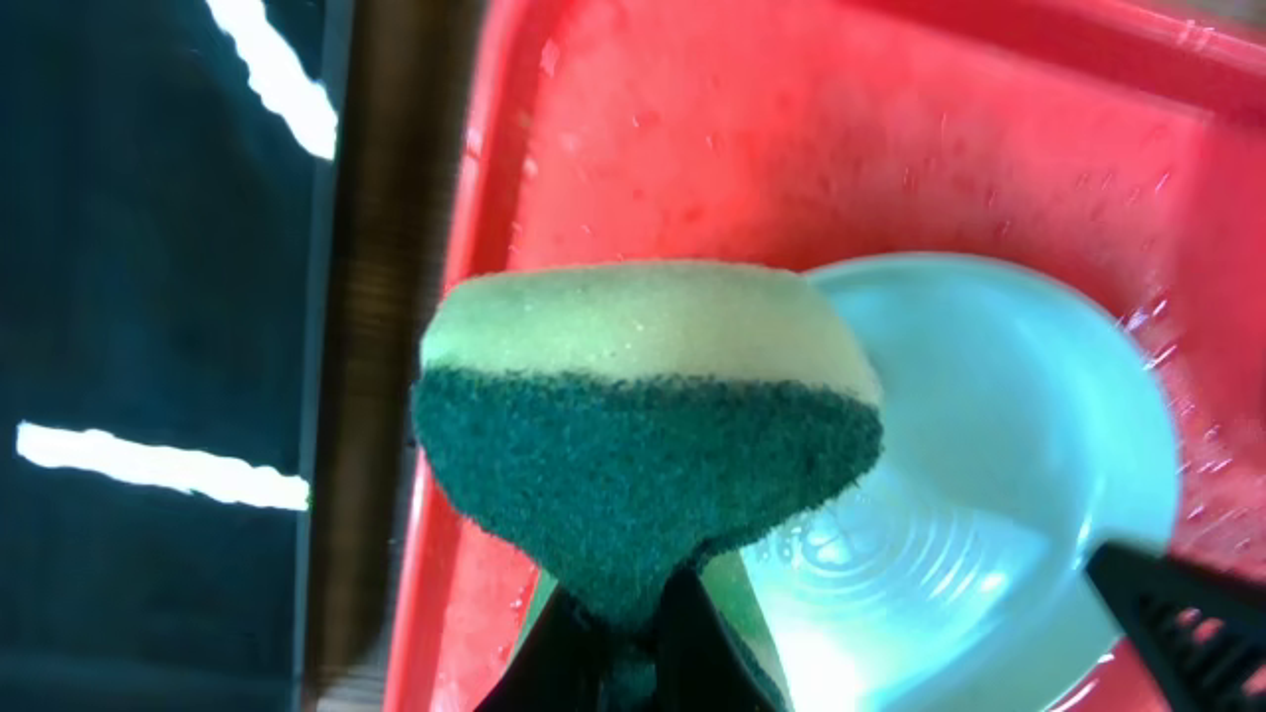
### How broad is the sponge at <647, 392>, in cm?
4.9 centimetres

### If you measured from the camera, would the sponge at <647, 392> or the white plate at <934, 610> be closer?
the sponge

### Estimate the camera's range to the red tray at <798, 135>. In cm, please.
16.6 centimetres

